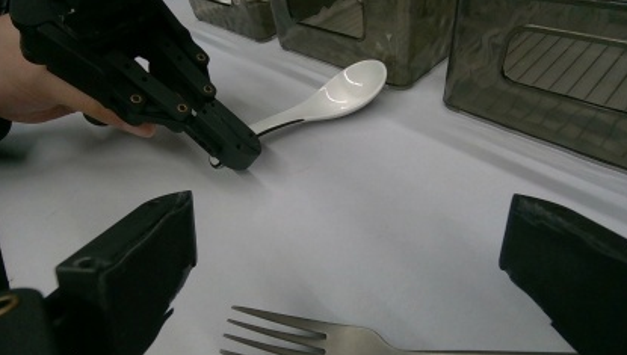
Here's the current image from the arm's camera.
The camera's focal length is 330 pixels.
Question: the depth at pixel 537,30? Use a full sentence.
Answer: Pixel 537,30 is at a depth of 15.5 centimeters.

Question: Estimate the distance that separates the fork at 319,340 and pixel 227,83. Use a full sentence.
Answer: The 3D distance between the fork at 319,340 and pixel 227,83 comes to 23.6 centimeters.

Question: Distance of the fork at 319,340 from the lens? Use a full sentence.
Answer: Relative to the camera, the fork at 319,340 sits at a depth of 13.5 centimeters.

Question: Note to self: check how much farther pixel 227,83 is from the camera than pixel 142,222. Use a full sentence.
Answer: Compared with pixel 142,222, pixel 227,83 is farther from the lens by 22.8 centimeters.

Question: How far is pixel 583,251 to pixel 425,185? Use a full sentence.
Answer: Going straight from pixel 583,251 to pixel 425,185 covers 11.8 centimeters.

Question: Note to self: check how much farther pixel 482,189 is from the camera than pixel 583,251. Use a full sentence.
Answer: Compared with pixel 583,251, pixel 482,189 is farther from the lens by 10.8 centimeters.

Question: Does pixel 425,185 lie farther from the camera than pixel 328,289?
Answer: Yep

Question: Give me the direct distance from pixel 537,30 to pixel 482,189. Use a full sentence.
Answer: Pixel 482,189 lies at a distance from pixel 537,30 of about 8.0 centimeters.

